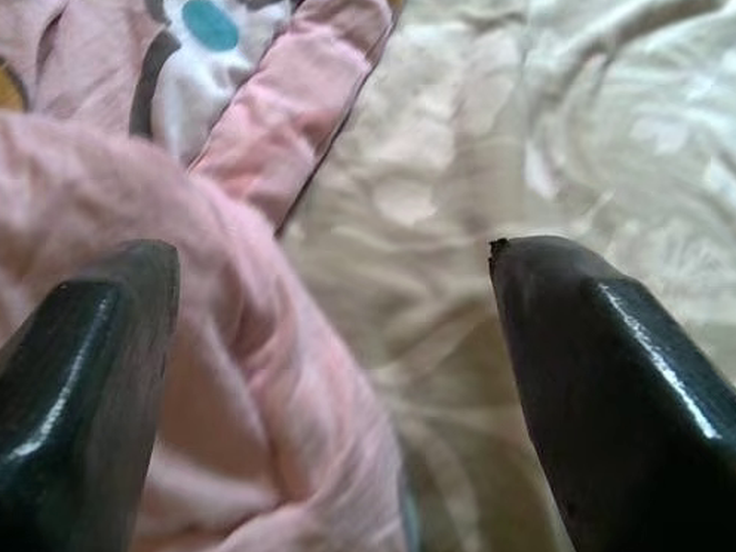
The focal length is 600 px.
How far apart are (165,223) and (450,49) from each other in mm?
218

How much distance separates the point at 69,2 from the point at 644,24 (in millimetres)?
327

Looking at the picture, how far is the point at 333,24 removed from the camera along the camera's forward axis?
288 mm

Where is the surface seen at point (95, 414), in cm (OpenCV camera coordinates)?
(-2.8, 1.4, 6.0)

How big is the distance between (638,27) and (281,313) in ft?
1.008

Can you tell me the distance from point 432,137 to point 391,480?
6.26 inches

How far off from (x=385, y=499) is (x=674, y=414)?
0.155 metres

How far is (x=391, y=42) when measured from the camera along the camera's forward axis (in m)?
0.315

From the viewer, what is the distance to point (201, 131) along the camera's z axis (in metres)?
0.227

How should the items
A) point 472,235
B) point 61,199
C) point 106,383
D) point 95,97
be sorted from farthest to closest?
point 472,235, point 95,97, point 61,199, point 106,383

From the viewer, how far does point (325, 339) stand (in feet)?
0.690

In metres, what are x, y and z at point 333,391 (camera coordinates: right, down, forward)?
(-0.012, 0.038, 0.200)

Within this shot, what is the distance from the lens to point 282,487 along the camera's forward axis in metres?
0.183

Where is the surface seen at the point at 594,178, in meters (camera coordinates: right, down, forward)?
(0.110, -0.048, 0.295)

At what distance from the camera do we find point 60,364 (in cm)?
5.9

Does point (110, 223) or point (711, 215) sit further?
point (711, 215)

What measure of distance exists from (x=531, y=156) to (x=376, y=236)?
3.93 inches

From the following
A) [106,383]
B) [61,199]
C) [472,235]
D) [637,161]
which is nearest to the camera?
[106,383]

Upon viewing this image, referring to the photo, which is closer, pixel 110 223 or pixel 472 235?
pixel 110 223

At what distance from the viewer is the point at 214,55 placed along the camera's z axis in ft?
0.810

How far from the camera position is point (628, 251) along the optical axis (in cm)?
27.5

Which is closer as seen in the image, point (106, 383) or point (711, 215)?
point (106, 383)

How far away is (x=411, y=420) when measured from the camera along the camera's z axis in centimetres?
22.4
